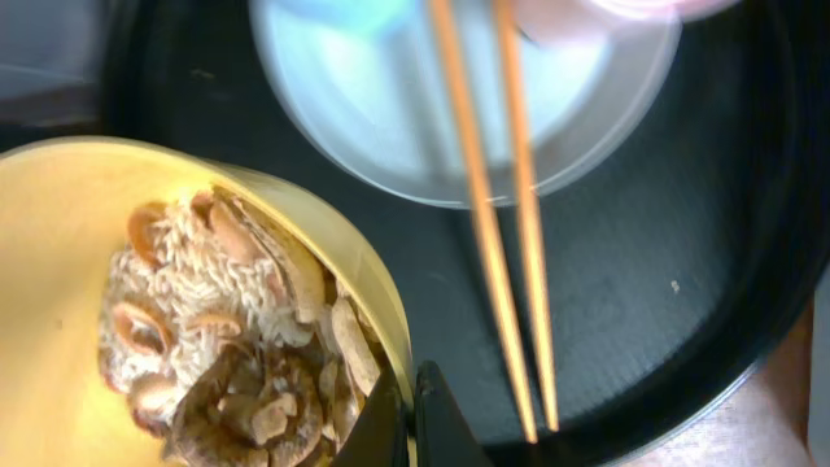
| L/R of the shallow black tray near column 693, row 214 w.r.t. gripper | right |
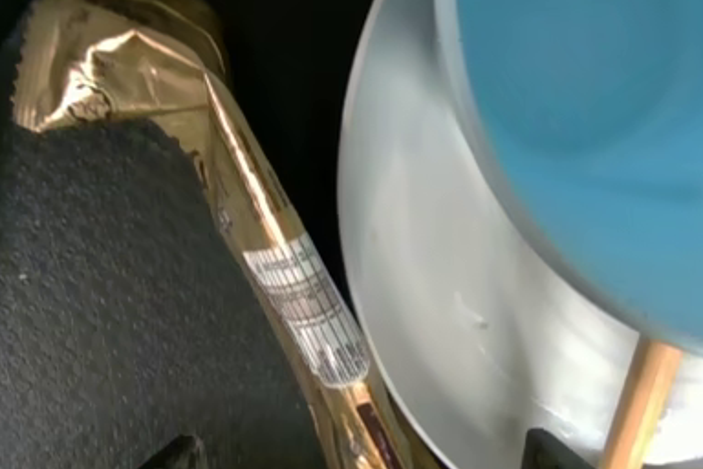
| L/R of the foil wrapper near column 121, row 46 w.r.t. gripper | left |
